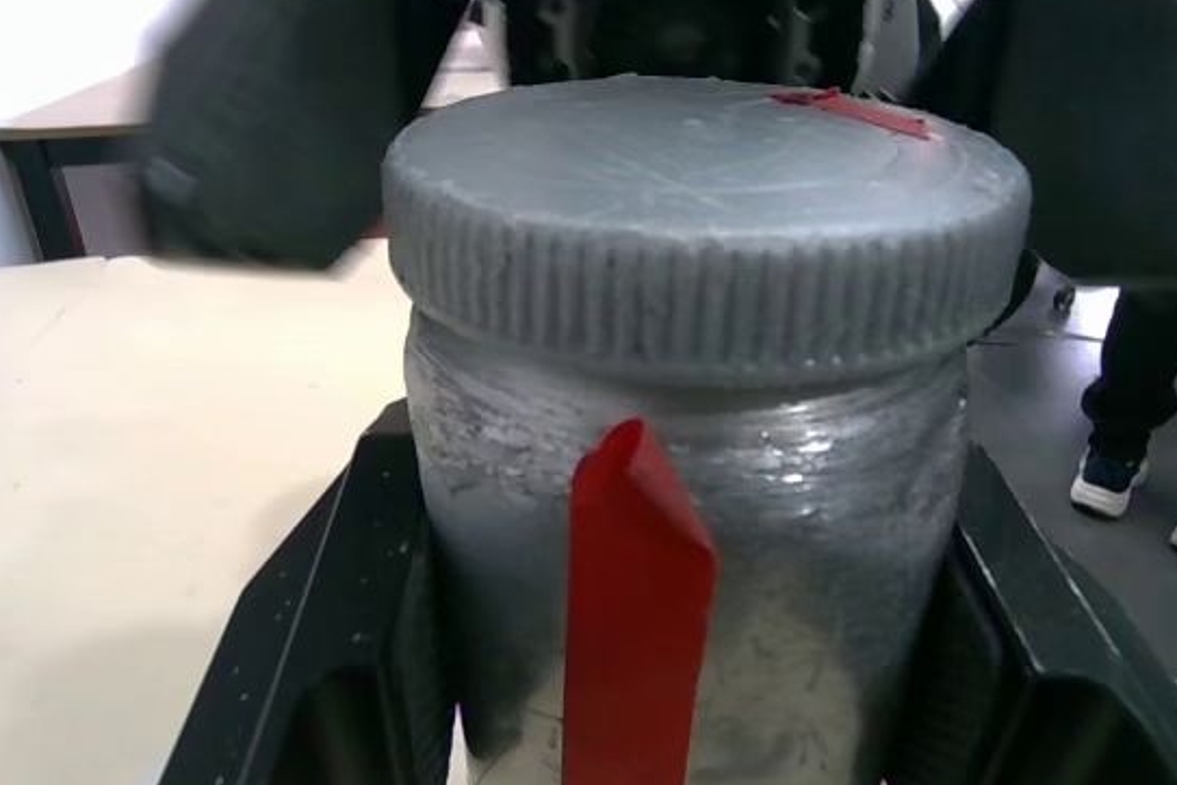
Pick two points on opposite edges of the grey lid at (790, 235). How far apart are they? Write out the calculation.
Actual span ≈ 4.5 cm
Endpoints: (386, 213), (1020, 248)
Span in the image = √((1020 - 386)² + (248 - 213)²) = 635 px
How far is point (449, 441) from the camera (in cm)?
6.3
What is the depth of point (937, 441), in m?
0.061
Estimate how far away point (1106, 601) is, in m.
0.061
